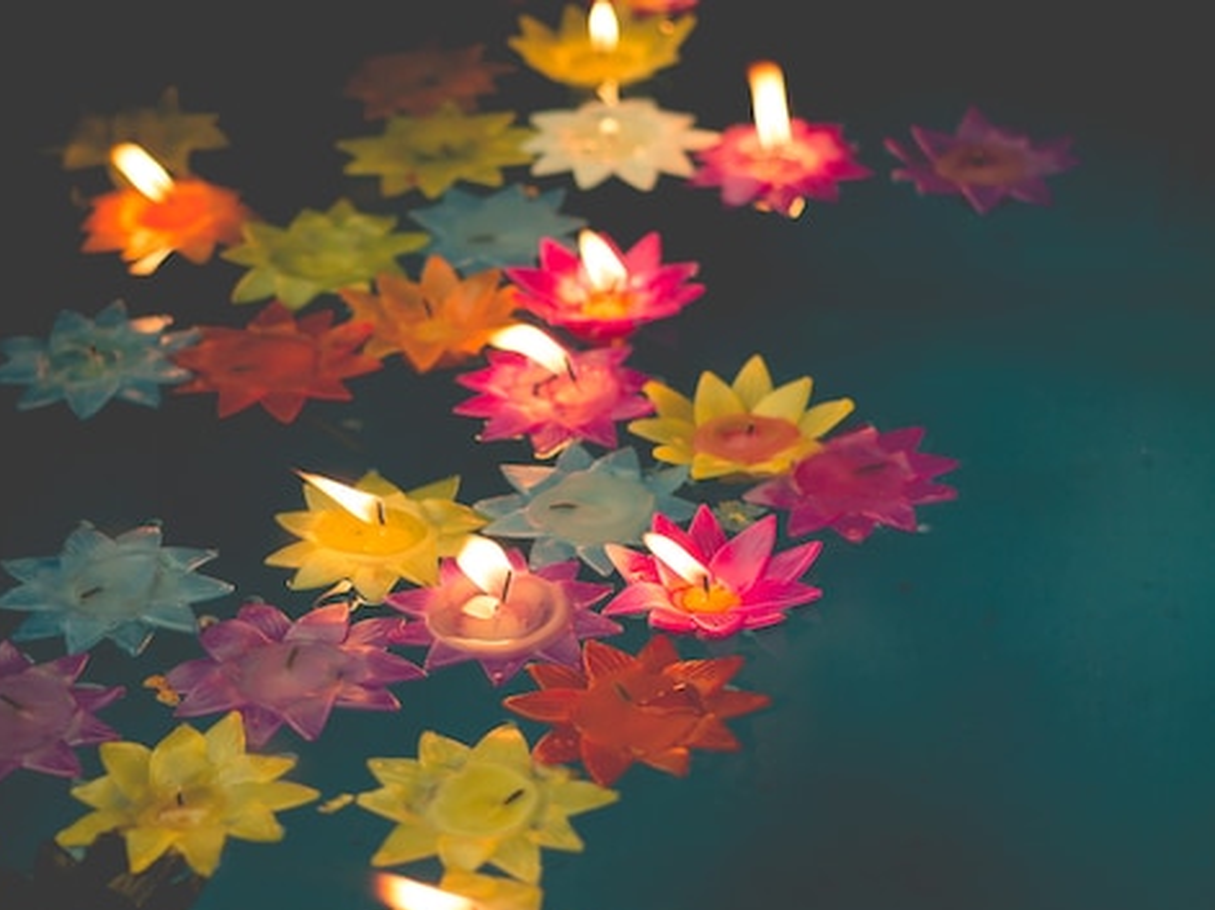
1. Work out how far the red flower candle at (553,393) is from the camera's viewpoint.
Estimated at 46.9 inches.
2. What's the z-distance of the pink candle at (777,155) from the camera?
The camera is 51.1 inches from the pink candle at (777,155).
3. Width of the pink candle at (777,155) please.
It measures about 2.4 inches.
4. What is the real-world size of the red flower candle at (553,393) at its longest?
Roughly 2.6 inches at its longest.
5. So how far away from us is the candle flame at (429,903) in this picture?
Approximately 39.6 inches.
